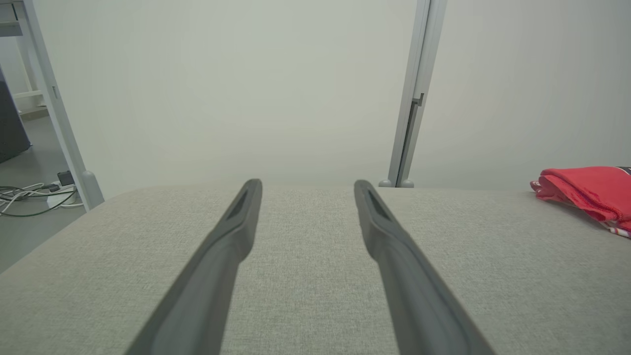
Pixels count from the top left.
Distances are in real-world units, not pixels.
est. distance point (x=73, y=234) to point (x=456, y=125): 0.867 m.
the slanted grey frame leg at (x=59, y=124) z distance from camera: 0.723 m.
point (x=281, y=307) depth value: 0.224 m.
